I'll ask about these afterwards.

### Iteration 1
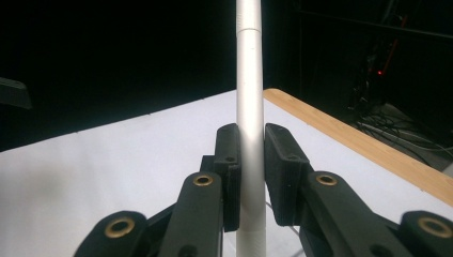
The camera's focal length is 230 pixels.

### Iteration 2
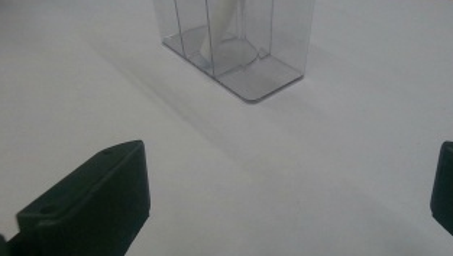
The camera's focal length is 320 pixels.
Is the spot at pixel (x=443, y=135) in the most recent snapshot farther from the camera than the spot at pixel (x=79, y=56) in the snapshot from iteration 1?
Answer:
no
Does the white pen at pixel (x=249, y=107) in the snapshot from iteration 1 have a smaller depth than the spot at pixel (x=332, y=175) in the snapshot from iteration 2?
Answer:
yes
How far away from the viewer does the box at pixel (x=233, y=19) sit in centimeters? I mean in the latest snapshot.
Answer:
18.8
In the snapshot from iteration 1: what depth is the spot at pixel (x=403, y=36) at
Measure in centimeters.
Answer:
94.1
